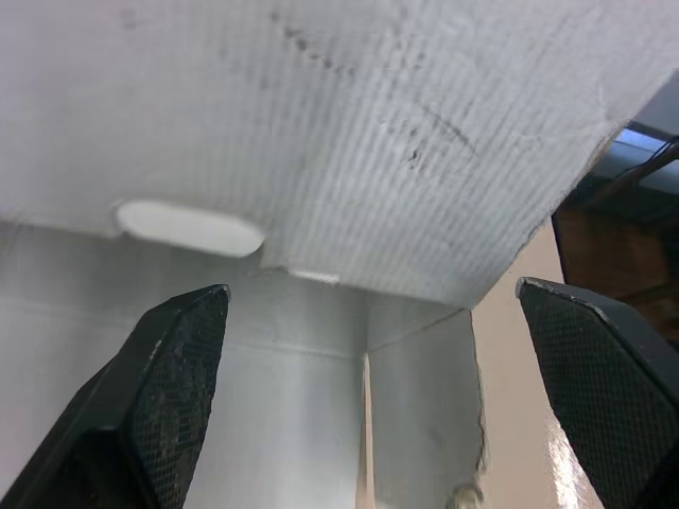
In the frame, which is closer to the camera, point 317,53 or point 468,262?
point 317,53

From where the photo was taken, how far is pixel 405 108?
6.4 centimetres

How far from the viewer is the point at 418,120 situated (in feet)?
0.21

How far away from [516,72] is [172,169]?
0.187ft

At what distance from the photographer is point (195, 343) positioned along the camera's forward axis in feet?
0.25

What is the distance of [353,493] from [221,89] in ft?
0.46

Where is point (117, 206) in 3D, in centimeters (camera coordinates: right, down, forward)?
(-4.1, -0.9, 7.6)

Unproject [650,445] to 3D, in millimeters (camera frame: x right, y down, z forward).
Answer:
(45, 28, 60)

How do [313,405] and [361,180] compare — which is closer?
[361,180]

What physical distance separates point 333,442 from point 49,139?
0.433 ft

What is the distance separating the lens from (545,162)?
74 millimetres

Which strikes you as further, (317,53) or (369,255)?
(369,255)

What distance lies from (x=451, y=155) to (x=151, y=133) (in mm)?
49

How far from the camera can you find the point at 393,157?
0.227 feet

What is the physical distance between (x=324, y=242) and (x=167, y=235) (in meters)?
0.03

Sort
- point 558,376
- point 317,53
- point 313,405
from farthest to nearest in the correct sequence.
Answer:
point 313,405 > point 558,376 > point 317,53

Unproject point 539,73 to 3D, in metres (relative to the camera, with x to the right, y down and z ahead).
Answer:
(0.030, -0.028, 0.063)

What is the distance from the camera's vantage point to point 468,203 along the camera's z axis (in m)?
0.08

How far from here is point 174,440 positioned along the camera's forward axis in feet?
0.22

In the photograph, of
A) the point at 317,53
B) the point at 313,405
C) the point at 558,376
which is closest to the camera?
the point at 317,53

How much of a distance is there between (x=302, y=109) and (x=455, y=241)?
0.132ft

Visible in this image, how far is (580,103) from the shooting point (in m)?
0.07

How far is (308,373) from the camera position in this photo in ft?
0.53
